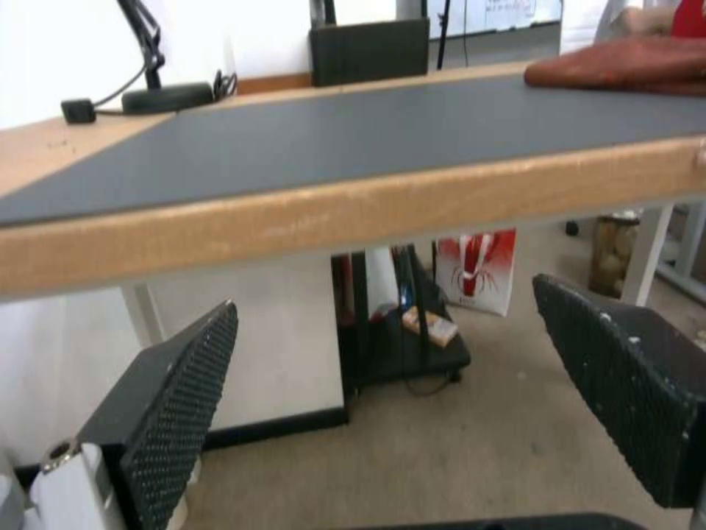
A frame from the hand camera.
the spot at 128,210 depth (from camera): 19.4 cm
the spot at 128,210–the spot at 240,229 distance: 6.1 cm
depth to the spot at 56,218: 19.4 cm
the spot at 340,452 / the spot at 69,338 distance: 73.0 cm
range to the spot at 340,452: 101.5 cm
